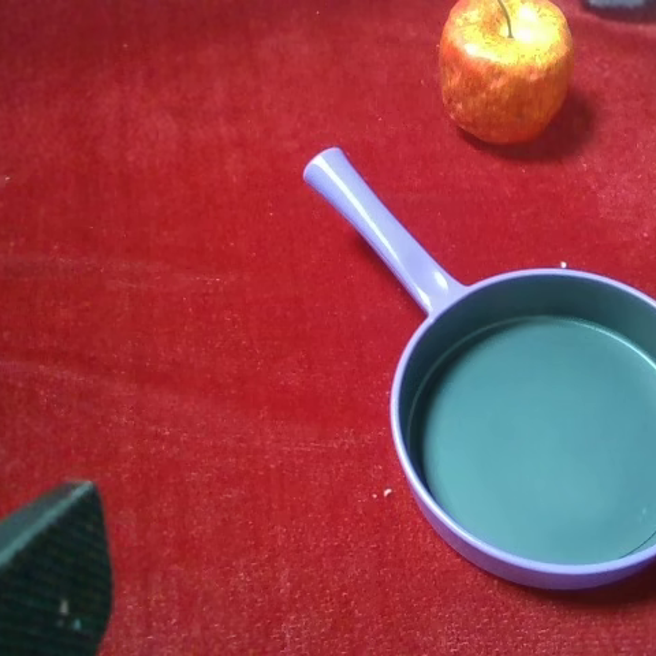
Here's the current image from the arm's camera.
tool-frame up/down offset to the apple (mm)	up by 42
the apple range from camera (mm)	432
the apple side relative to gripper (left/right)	right
